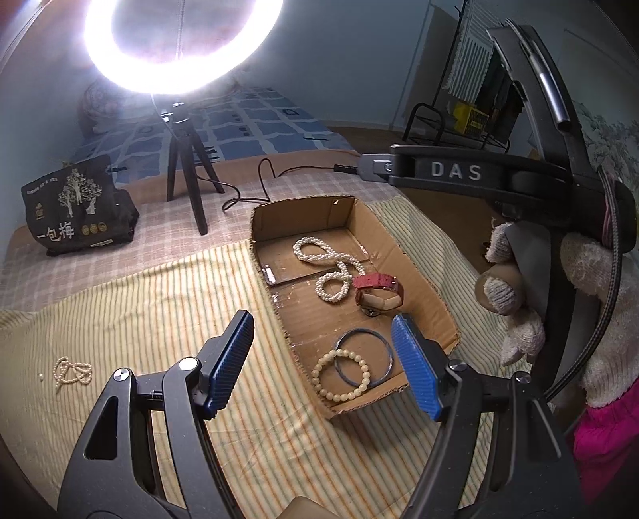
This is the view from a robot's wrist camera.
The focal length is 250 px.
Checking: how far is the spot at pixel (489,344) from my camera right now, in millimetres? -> Approximately 287 millimetres.
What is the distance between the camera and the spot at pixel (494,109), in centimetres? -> 156.0 centimetres from the camera.
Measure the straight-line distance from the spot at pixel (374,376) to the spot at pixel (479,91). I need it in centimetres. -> Just about 240.3 centimetres.
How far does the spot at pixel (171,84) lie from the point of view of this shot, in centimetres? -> Depth: 21.4 centimetres.
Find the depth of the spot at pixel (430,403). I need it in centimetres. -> Estimated at 6.7 centimetres.
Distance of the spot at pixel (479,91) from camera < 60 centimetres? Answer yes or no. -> no
